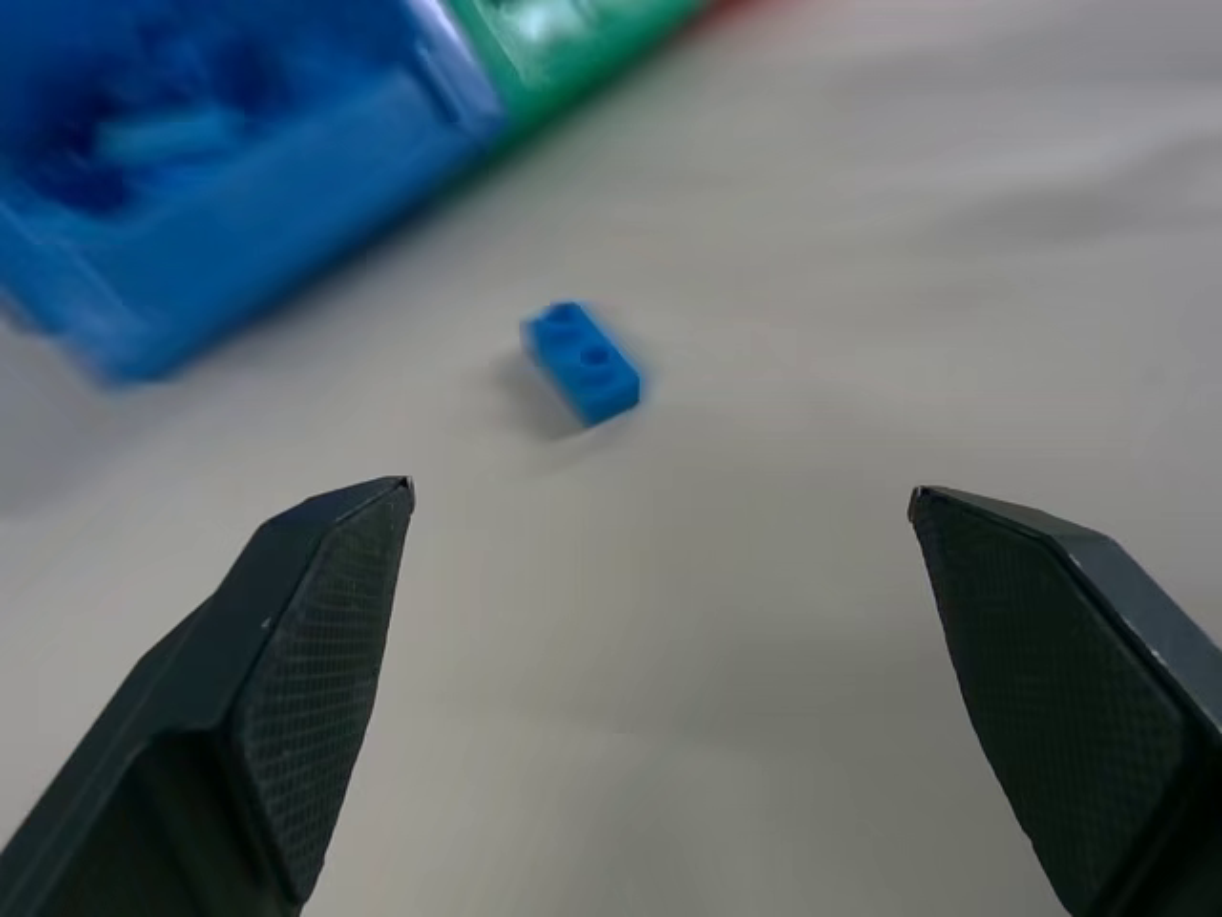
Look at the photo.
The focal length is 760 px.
To grasp the blue brick at pixel (x=587, y=367), the gripper must open about 1.7 centimetres.
From the lens, the blue brick at pixel (x=587, y=367) is about 17.8 centimetres away.
